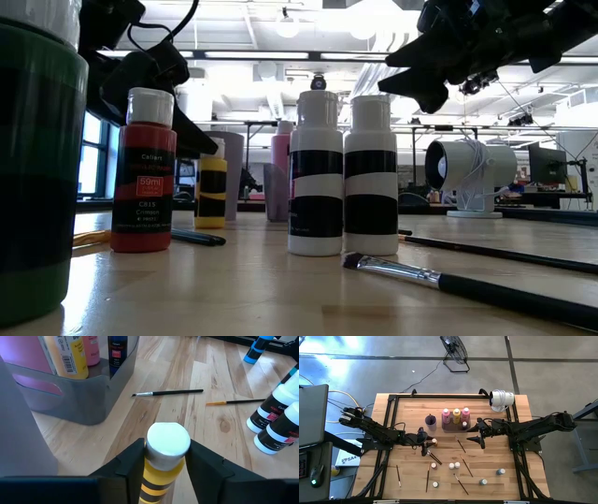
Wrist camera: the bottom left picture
The distance between the lens and the surface at (x=163, y=381) is 0.308 m.
The z-distance from the camera to the white cap at (x=163, y=459) is 0.095 m.
The distance from the camera to the surface at (x=174, y=347) is 0.423 m.
In this image, the depth of the surface at (x=46, y=360) is roughly 0.185 m.
The depth at the surface at (x=146, y=360) is 0.355 m.
The distance between the lens and the surface at (x=230, y=465) is 0.066 m.
The actual distance between the surface at (x=163, y=381) and the white cap at (x=163, y=459) is close to 0.240 m.
